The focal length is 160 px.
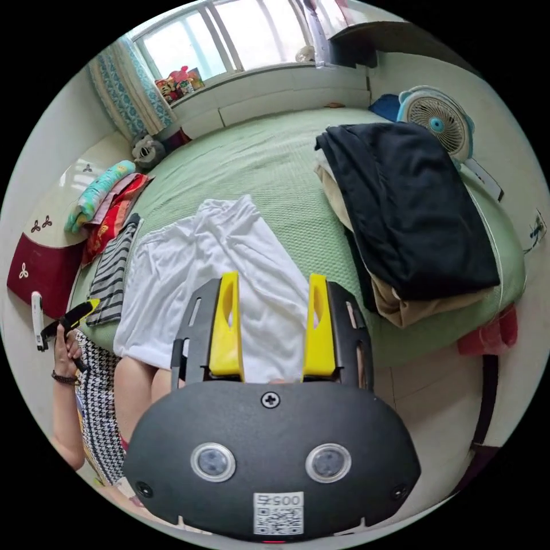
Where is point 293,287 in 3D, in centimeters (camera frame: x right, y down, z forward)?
(2.3, 1.5, 21.6)

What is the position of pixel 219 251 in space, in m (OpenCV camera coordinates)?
(-0.105, -0.047, 0.281)

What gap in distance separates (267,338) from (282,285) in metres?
0.077

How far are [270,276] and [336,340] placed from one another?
17.2 cm

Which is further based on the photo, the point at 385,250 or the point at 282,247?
the point at 282,247

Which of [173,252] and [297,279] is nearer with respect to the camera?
[297,279]

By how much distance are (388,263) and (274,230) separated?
20.1 centimetres

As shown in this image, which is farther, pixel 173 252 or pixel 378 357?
pixel 173 252

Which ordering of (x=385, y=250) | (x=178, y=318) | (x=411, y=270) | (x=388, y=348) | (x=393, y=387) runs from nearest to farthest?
(x=411, y=270)
(x=385, y=250)
(x=388, y=348)
(x=178, y=318)
(x=393, y=387)

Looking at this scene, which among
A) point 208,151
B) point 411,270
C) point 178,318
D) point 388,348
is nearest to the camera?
point 411,270

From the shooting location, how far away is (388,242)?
0.398 ft

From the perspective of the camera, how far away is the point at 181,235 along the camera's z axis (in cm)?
33.9

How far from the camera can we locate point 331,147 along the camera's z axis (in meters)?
0.192

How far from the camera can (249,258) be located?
25.7 cm

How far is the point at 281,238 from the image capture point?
0.865 ft

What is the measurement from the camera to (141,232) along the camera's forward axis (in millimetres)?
408

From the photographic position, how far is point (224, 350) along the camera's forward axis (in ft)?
0.212

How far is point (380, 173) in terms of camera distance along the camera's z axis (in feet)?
0.492

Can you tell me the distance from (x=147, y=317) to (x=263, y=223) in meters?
0.307

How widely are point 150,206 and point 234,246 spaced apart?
0.540 meters

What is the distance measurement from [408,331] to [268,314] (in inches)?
7.88

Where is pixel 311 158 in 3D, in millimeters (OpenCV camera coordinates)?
(95, -319, 357)

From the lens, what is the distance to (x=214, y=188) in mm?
395
